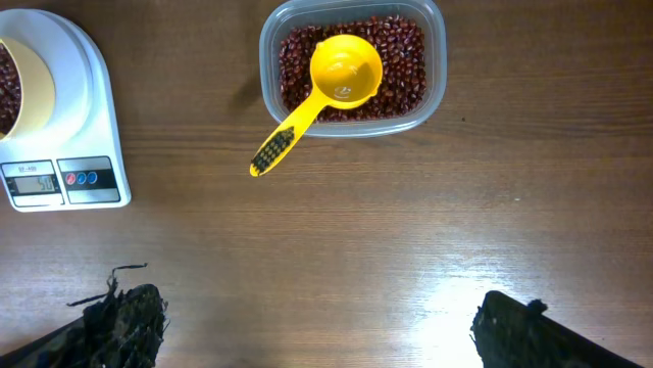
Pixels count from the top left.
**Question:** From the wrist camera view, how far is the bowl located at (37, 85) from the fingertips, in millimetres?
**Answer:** 385 millimetres, roughly.

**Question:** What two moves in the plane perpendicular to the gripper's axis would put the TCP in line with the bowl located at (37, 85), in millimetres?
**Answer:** Move the gripper 284 millimetres left and 25 millimetres up.

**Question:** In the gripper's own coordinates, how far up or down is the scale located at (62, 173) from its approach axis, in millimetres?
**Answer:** Move the gripper 79 millimetres down.

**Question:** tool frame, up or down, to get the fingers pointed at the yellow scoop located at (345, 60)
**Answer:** Move up.

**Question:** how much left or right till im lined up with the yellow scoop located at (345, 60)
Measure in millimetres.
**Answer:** Maybe 18 millimetres right.

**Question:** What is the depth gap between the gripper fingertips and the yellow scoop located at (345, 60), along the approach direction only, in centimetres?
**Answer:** 25 centimetres ahead.

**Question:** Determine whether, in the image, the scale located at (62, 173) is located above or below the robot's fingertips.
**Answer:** The scale located at (62, 173) appears above the robot's fingertips in the image.

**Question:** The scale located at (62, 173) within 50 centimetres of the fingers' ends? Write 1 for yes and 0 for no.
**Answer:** 1

